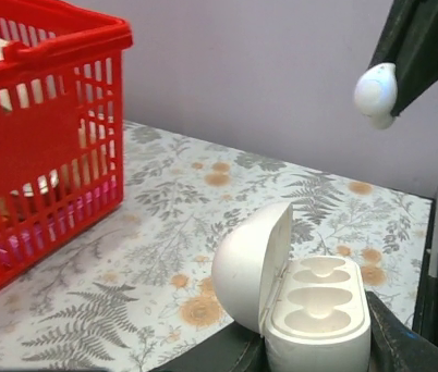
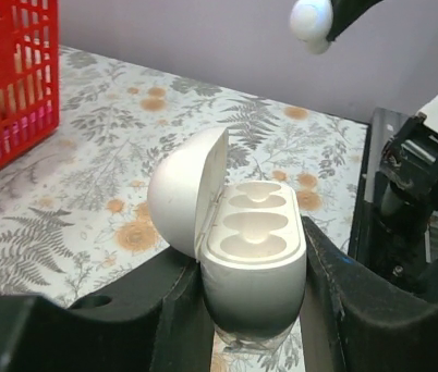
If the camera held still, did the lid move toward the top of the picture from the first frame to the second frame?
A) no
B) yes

B

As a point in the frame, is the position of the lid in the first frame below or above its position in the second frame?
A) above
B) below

B

